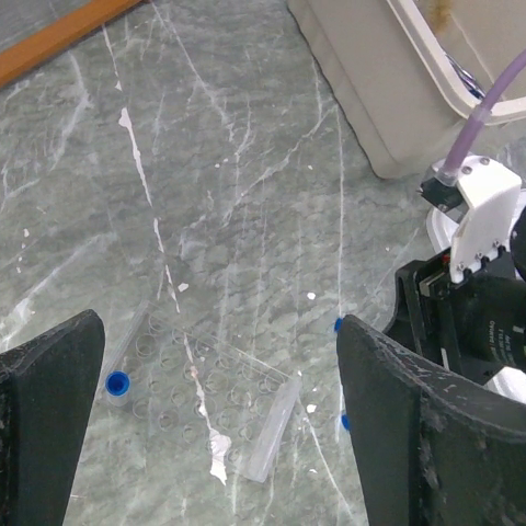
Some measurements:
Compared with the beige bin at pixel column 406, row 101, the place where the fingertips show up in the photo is lower.
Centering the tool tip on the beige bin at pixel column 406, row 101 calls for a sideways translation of 0.147 m right.
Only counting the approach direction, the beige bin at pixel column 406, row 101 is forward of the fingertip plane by 0.287 m.
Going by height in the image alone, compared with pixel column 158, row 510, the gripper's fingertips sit higher.
